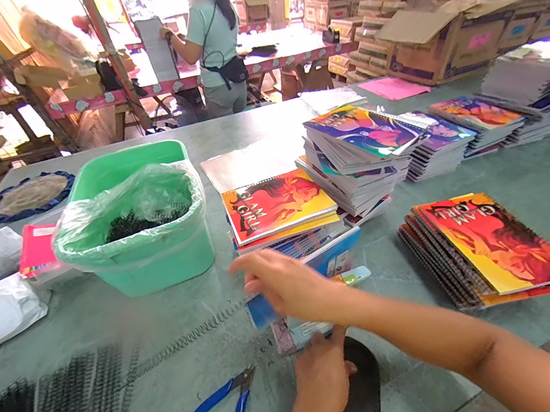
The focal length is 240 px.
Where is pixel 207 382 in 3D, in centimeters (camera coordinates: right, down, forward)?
(-11.1, 29.2, 38.8)

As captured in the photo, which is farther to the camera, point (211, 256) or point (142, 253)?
point (211, 256)

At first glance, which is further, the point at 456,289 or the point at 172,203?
the point at 172,203

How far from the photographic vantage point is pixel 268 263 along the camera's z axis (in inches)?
10.44

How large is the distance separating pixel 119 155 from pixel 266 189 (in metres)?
0.38

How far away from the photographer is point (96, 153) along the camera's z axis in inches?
40.29

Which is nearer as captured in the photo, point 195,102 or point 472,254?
point 472,254

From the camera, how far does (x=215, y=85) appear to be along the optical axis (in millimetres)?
1619

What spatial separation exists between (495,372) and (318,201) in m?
0.33

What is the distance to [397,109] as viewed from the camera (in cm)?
122.2

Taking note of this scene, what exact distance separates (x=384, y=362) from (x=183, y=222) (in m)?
0.41

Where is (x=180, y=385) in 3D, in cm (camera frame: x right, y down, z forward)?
(-15.6, 29.6, 38.8)

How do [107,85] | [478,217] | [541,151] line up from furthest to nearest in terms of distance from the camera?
[107,85] → [541,151] → [478,217]

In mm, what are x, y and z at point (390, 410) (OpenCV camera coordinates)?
(170, 302, 347)

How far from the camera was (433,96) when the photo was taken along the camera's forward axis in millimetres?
1239

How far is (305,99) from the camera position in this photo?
1213mm

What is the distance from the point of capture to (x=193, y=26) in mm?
1473

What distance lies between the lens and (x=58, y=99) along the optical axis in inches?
73.29

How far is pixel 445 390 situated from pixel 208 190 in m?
0.71

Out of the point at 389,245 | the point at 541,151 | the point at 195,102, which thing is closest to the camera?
the point at 389,245

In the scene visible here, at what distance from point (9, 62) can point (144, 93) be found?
76.6cm

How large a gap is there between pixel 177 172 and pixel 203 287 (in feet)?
0.88

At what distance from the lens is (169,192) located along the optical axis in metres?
0.60
